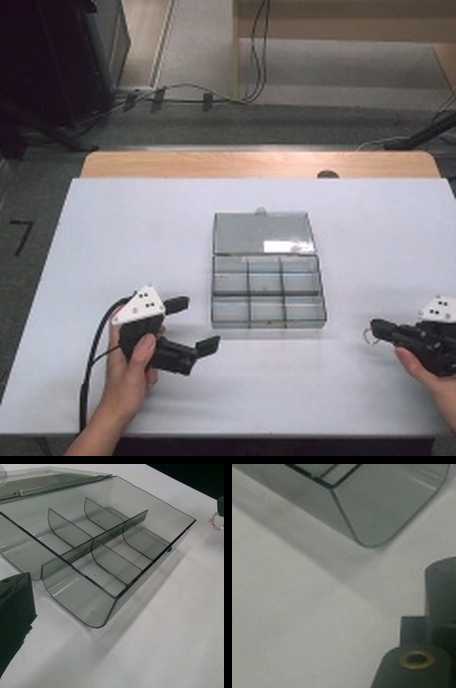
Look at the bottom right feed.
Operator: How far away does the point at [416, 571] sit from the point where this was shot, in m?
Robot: It's about 0.174 metres away.
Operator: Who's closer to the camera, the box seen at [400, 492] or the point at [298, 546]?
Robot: Should be the box seen at [400, 492].
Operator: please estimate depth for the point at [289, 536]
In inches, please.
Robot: Looks like 8.3 inches.
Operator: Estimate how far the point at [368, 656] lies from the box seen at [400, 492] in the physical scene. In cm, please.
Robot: I'd say 6.9 centimetres.
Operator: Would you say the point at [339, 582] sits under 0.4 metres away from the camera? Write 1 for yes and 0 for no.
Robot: 1
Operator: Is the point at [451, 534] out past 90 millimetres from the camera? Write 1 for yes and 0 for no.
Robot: 1
